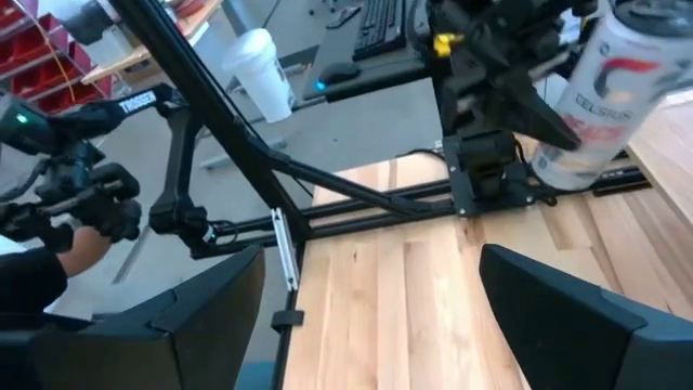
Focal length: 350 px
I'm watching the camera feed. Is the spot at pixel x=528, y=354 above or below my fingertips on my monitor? below
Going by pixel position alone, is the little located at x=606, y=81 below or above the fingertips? above
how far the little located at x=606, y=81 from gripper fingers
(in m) about 0.206 metres
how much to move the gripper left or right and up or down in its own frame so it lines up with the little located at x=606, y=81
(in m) right by 0.152 metres, up by 0.047 metres
